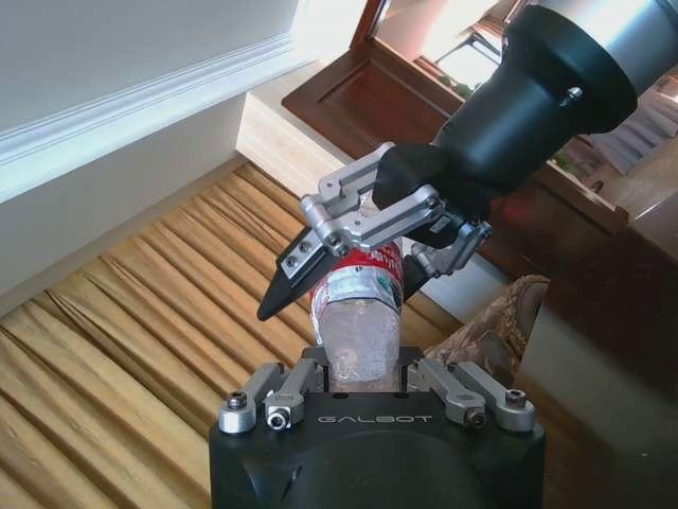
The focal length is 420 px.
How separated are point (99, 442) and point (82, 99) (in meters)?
1.48

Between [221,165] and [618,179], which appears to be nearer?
[221,165]

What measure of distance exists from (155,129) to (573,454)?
197.9cm

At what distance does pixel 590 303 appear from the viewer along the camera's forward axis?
23.85 inches

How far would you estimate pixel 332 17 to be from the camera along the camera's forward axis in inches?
101.24

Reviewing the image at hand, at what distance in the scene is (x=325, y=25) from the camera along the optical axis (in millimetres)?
2629

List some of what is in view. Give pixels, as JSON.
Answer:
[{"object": "bottle", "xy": [359, 318]}]

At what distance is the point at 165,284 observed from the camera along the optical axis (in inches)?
94.38

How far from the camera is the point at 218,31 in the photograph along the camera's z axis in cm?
212.8

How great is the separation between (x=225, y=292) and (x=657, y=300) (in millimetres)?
2283

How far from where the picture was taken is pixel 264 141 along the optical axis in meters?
2.43

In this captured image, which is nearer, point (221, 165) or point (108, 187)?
point (108, 187)

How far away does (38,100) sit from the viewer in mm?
1568

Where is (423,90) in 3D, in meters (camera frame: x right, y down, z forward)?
(0.482, -0.988, 2.424)

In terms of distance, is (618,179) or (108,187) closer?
(108,187)

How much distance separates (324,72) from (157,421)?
197.5 cm

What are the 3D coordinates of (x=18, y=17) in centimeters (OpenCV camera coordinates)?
(-101.5, -76.6, 131.3)

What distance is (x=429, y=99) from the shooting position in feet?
7.90
